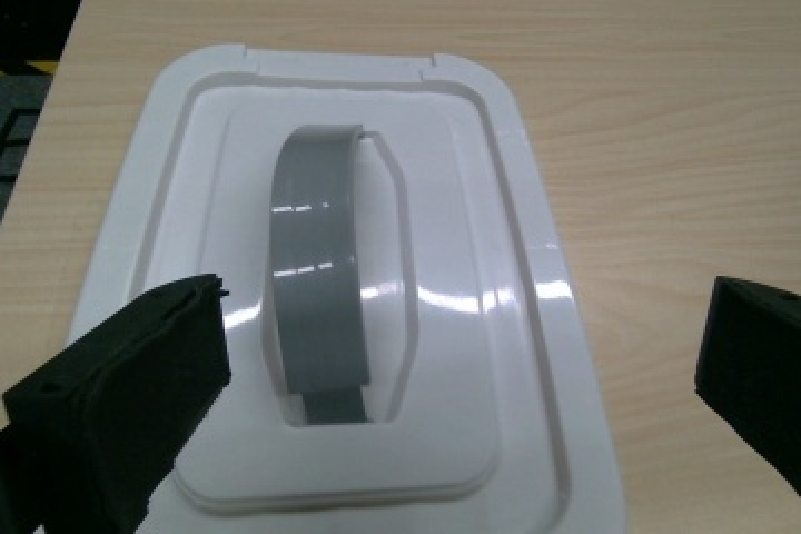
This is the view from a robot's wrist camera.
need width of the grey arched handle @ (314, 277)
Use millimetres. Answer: Around 24mm, I'd say.
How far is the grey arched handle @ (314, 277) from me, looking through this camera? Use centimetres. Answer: Estimated at 13.6cm.
